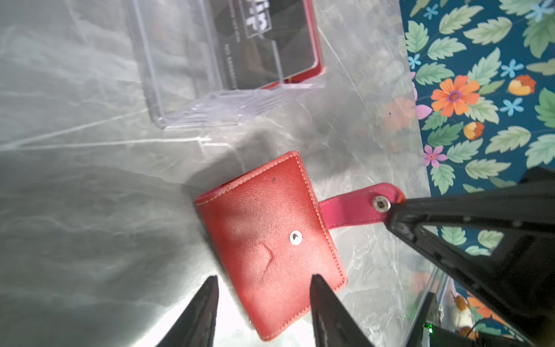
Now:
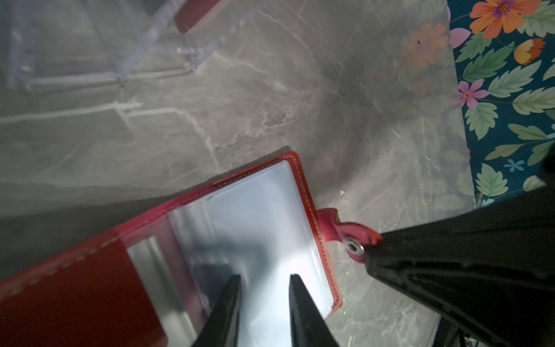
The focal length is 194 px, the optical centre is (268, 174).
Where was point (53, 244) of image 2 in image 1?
[156, 214]
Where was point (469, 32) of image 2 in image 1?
[431, 109]
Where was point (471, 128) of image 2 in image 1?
[435, 184]
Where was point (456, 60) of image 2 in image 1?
[422, 128]
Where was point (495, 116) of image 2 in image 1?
[453, 177]
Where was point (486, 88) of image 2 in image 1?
[445, 154]
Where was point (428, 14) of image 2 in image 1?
[398, 93]
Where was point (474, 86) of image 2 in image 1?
[436, 150]
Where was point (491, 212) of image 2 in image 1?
moved
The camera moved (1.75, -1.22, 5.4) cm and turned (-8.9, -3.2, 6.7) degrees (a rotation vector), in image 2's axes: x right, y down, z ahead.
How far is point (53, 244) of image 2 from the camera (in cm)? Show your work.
Same point in image 1: (156, 214)
Lens distortion: small
Corrected for the turn = (156, 214) rotated by (8.9, 3.2, -6.7) degrees = (176, 194)
Parallax in x = 176 − 53 = 123 px
Pixels from centre = 176 − 268 = -92 px
Depth = (focal length × move right − pixels from centre × move ahead) / parallax = (194 × 1.75 − (-92) × 5.4) / 123 = (339.5 − (-496.8)) / 123 = 836.3 / 123 = 6.8 cm
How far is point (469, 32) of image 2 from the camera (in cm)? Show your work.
Same point in image 1: (431, 109)
Lens distortion: small, but non-square pixels can throw off triangulation
Depth ≈ 41.1 cm
